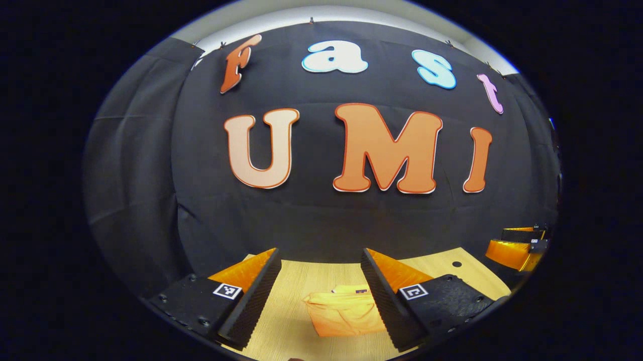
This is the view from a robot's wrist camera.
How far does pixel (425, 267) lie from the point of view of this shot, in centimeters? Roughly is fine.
around 50 cm
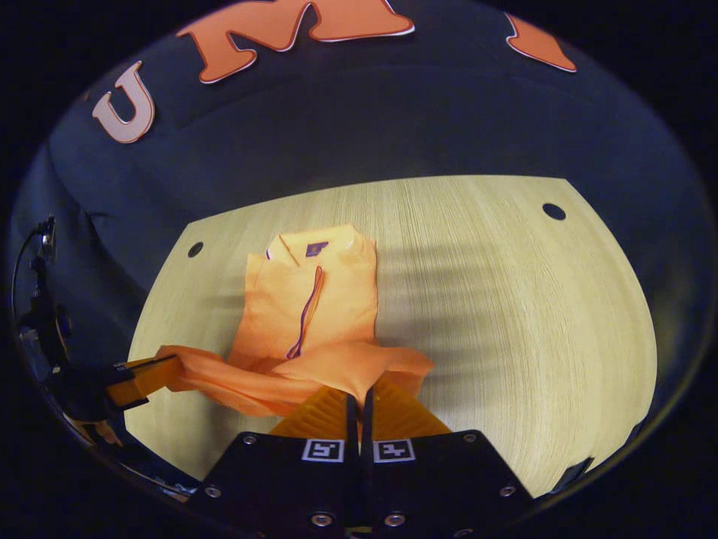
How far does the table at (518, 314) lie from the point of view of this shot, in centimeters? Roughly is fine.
around 28 cm
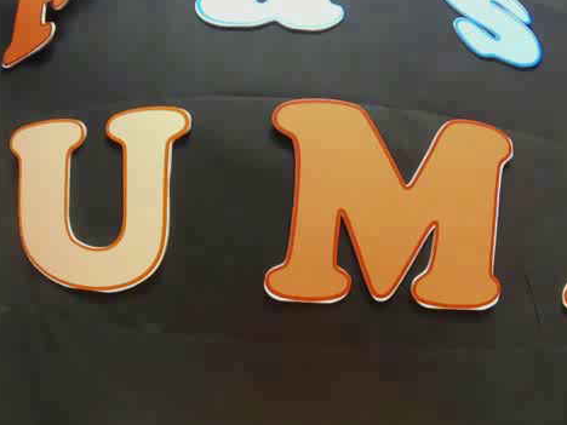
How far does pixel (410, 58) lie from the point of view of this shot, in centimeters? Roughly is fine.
around 54 cm
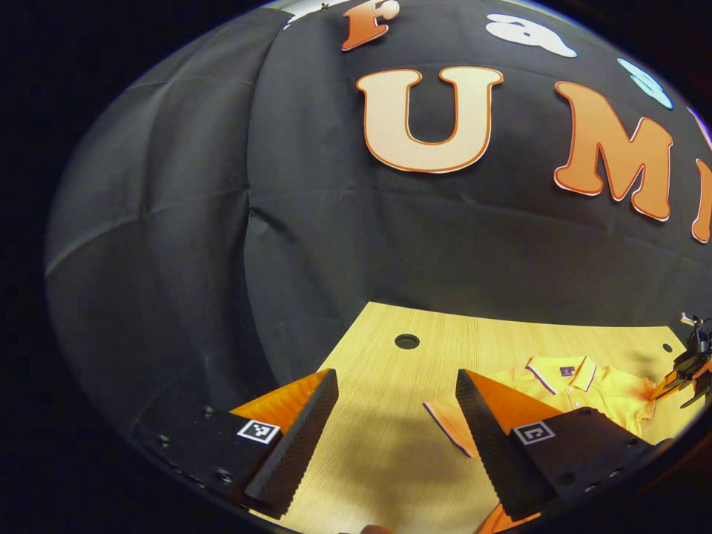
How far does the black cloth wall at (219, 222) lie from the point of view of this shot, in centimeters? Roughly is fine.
around 50 cm
